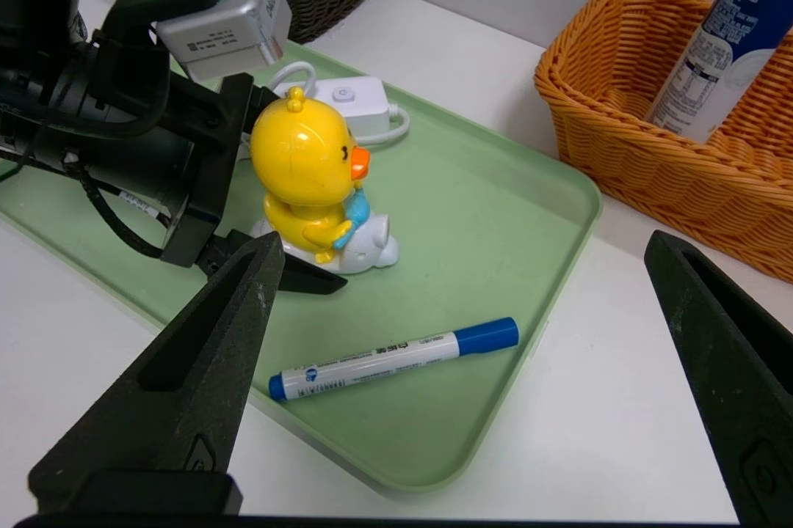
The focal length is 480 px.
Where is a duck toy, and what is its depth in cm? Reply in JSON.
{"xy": [308, 156], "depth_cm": 22.7}
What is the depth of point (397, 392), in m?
0.273
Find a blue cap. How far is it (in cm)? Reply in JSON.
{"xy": [491, 336], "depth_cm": 28.0}
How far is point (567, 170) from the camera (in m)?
0.368
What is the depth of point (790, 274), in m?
0.329
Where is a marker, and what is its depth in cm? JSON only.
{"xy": [308, 380], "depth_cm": 25.8}
